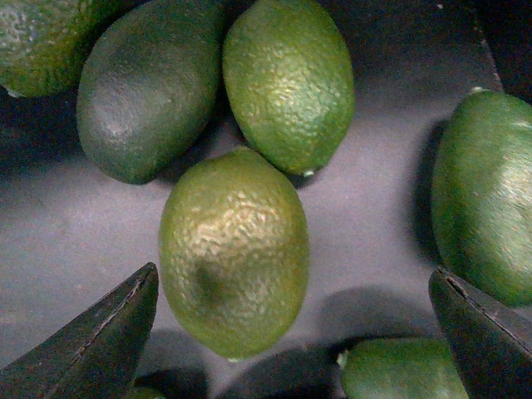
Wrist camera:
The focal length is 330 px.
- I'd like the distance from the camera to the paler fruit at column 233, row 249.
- Roughly 12.5 centimetres
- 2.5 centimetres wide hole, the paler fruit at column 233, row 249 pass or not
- No
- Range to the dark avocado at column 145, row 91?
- Roughly 13.2 centimetres
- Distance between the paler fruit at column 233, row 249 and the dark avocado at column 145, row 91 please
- Roughly 7.2 centimetres
